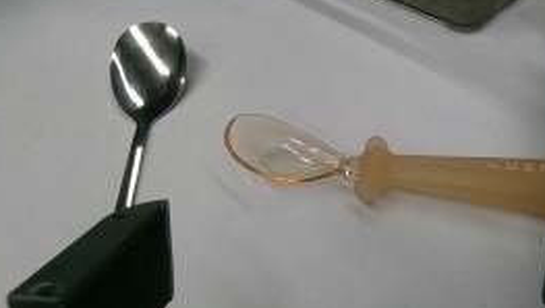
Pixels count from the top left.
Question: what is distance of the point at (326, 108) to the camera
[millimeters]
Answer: About 193 millimeters

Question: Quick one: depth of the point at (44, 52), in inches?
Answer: About 10.3 inches

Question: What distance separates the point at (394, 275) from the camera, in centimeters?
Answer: About 13.6 centimeters

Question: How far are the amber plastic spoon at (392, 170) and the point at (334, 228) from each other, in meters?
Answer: About 0.029 meters

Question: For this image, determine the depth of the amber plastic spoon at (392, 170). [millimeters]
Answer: About 155 millimeters

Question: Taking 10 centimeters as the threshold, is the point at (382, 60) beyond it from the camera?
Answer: Yes

